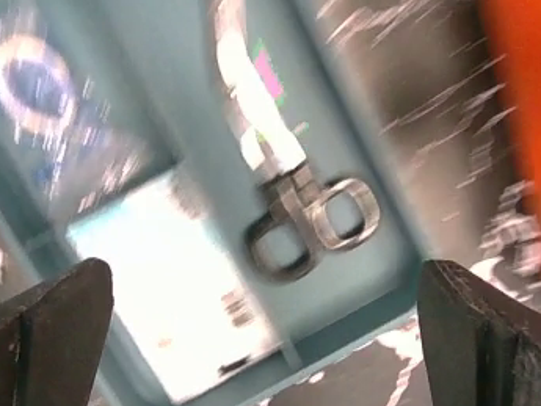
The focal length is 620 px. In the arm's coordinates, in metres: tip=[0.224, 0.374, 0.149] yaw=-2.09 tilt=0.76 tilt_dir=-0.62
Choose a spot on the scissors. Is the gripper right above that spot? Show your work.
Scissors: pixel (273, 154)
Where the gripper would land: (242, 199)
Error right in the picture ≈ 0.015 m
Error up in the picture ≈ 0.021 m
Picture right, in the arm's axes = (cos(yaw), sin(yaw)) = (cos(-2.09), sin(-2.09)) = (-0.496, -0.868)
Picture up, in the arm's axes = (-sin(yaw), cos(yaw)) = (0.868, -0.496)
Move = error right × picture right + error up × picture up = 0.015 × (-0.496, -0.868) + 0.021 × (0.868, -0.496) = (0.011, -0.023) m
Target = tip + move = (0.224, 0.374) + (0.011, -0.023) = (0.235, 0.351) m
Distance to move = √(0.011² + (-0.023)²) = 0.025 m
Lined up (within 0.02 m)? 0.025 ≥ 0.02, so no
